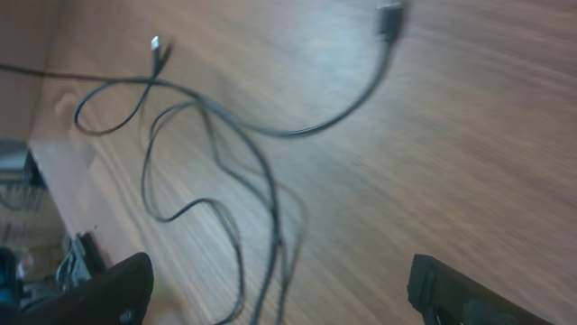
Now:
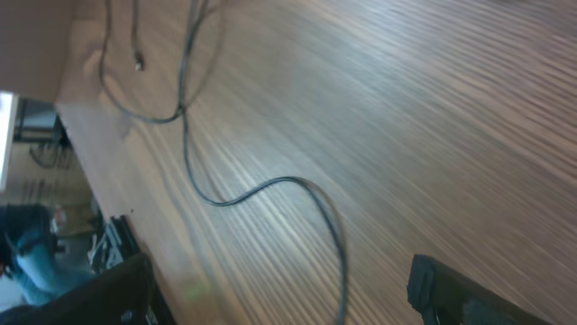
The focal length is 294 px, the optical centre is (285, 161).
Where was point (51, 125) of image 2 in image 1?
[21, 166]
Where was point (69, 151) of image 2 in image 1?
[40, 189]
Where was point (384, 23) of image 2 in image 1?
[256, 72]
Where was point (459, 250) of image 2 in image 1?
[301, 214]
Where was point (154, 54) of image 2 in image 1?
[114, 96]
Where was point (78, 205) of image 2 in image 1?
[48, 246]
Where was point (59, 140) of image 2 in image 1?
[30, 180]
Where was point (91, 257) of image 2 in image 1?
[58, 271]
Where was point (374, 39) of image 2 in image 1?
[251, 83]
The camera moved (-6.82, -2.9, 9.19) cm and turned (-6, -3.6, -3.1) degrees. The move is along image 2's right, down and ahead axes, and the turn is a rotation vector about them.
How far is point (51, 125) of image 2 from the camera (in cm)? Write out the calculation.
Same point in image 1: (21, 166)
Lens distortion: small
With the camera's turn undone = (21, 166) rotated by (6, 3.6, 3.1) degrees = (52, 123)
Shift in y = 123 − 125 = -2 px, too small to triangulate
Depth ≈ 194.8 cm
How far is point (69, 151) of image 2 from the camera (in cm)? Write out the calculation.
Same point in image 1: (40, 189)
Lens distortion: small
With the camera's turn undone = (40, 189) rotated by (6, 3.6, 3.1) degrees = (70, 145)
Shift in y = 145 − 151 = -6 px, too small to triangulate
Depth ≈ 217.9 cm
